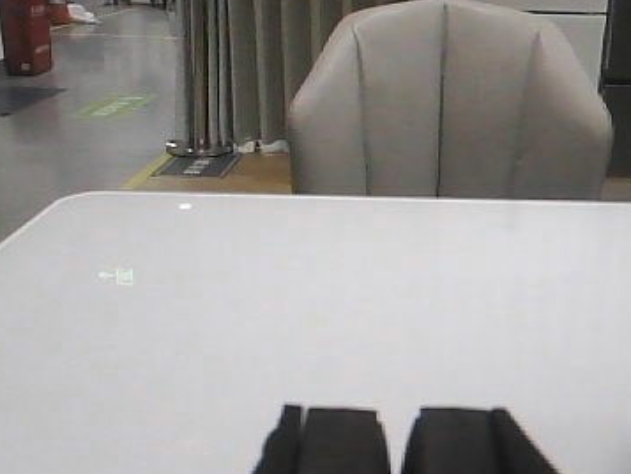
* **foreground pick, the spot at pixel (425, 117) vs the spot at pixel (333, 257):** The spot at pixel (333, 257)
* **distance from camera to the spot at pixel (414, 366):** 554 mm
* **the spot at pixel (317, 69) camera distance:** 1314 mm
